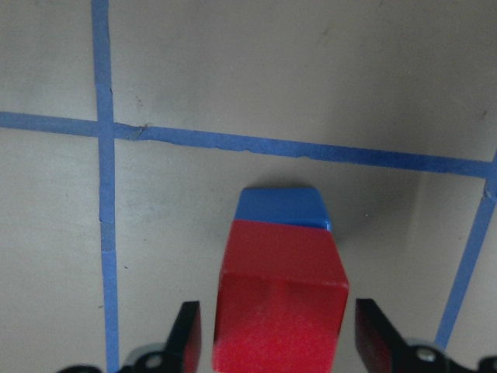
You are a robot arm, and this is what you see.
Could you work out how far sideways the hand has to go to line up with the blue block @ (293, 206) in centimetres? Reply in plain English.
Relative to the jaws, the side-to-side position of the blue block @ (293, 206) is 1.2 centimeters to the right.
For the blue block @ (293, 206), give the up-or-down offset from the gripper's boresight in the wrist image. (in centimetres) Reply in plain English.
In the eye-in-hand camera, the up/down gap between the gripper's aim and the blue block @ (293, 206) is 4.3 centimeters up.
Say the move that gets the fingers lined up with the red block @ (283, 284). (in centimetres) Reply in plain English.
To point right at the red block @ (283, 284), I need to shift 0.1 centimeters to the right and 2.3 centimeters up.
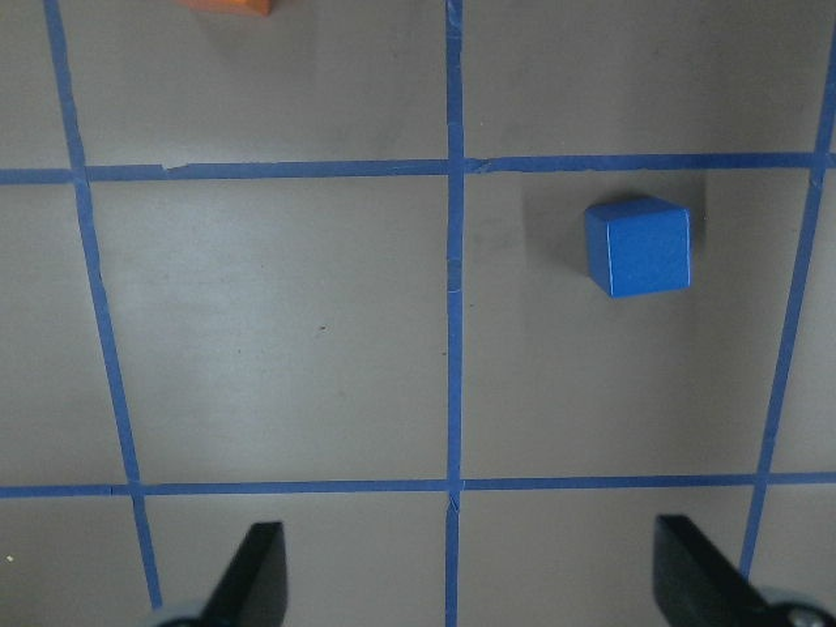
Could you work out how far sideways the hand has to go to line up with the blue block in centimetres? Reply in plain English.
Relative to the jaws, the side-to-side position of the blue block is 11.5 centimeters to the right.
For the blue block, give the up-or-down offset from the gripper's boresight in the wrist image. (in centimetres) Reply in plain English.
In the eye-in-hand camera, the up/down gap between the gripper's aim and the blue block is 8.0 centimeters up.
